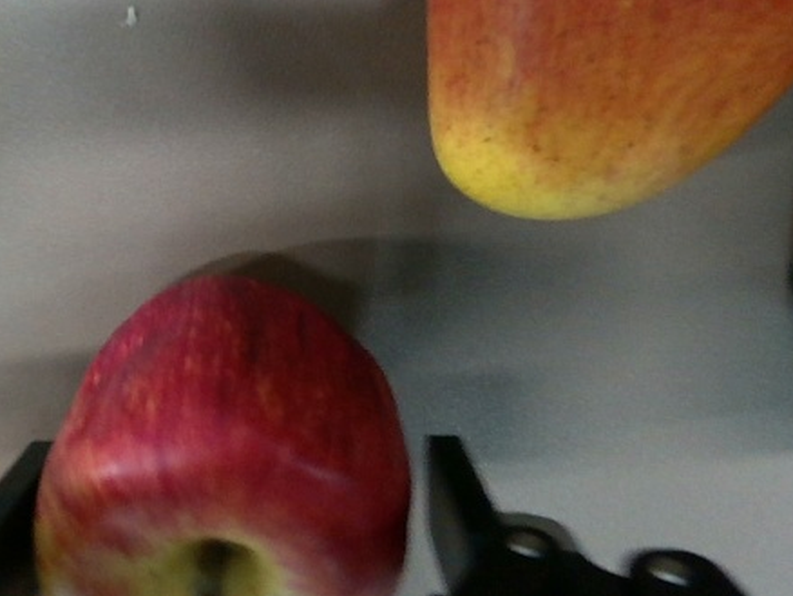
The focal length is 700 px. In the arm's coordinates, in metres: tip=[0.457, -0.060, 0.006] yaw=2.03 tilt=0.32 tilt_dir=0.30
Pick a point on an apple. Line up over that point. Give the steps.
Apple: pixel (225, 442)
Going straight down, the gripper lands at: (255, 420)
Gap right in the image ≈ 0.002 m
Gap up in the image ≈ 0.040 m (as if seen from straight overhead; perspective puts the point's pixel below the landing spot)
Image right, in the arm's axes = (cos(yaw), sin(yaw)) = (cos(2.03), sin(2.03)) = (-0.443, 0.896)
Image up, in the arm's axes = (-sin(yaw), cos(yaw)) = (-0.896, -0.443)
Move = gap right × image right + gap up × image up = 0.002 × (-0.443, 0.896) + 0.040 × (-0.896, -0.443) = (-0.037, -0.016) m
Target = tip + move = (0.457, -0.060) + (-0.037, -0.016) = (0.420, -0.076) m
Distance to move = √((-0.037)² + (-0.016)²) = 0.040 m
Lined up to begin with (within 0.02 m)? 0.040 ≥ 0.02, so no
